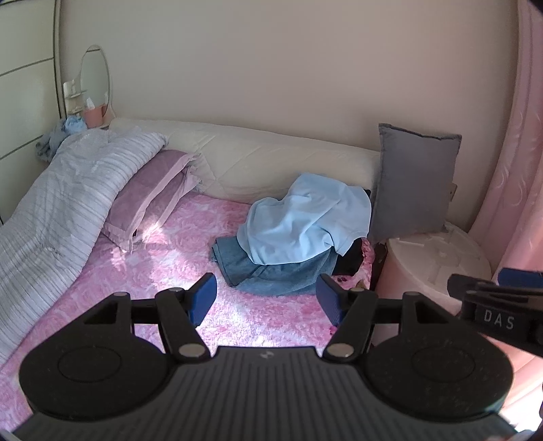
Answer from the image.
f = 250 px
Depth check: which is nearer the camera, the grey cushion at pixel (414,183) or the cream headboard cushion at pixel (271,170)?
The grey cushion is the nearer one.
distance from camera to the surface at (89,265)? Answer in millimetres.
Roughly 715mm.
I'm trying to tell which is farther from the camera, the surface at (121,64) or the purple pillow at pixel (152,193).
The surface at (121,64) is the farther one.
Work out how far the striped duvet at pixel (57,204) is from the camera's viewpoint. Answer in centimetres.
It's roughly 67.2cm from the lens.
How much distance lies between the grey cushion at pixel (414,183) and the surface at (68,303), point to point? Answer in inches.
I'd say 48.5in.
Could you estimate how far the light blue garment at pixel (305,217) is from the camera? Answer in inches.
The light blue garment at pixel (305,217) sits about 27.5in away.
